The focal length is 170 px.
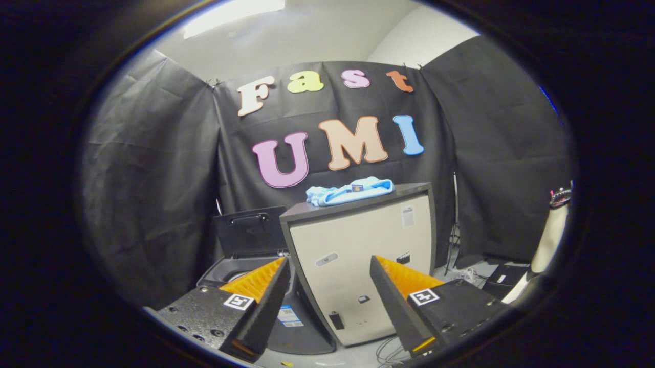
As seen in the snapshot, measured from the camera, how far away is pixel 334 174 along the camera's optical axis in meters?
0.871

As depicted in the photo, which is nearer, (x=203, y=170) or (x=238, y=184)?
(x=203, y=170)

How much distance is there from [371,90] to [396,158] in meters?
0.528

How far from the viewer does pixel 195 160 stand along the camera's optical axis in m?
0.629

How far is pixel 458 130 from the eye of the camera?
2.953 feet

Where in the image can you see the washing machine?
(245, 255)

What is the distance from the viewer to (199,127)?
0.666m

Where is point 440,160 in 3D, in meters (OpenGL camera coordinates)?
(0.715, 0.229, -0.912)

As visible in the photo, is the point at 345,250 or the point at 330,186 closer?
the point at 345,250

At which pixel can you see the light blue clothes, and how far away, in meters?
(350, 191), 0.392 meters

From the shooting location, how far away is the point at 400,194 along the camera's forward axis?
0.378m

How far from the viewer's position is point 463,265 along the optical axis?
1043mm

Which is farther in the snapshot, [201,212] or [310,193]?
[201,212]

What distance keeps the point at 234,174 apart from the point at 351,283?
84.1cm

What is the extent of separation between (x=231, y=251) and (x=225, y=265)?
0.083 metres

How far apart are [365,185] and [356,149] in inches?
20.10

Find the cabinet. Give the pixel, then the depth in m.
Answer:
(358, 245), 0.376 m

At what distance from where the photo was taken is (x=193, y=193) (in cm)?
59.5

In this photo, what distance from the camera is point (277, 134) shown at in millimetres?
839

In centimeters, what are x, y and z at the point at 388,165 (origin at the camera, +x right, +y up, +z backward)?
(31.6, 15.9, -88.9)
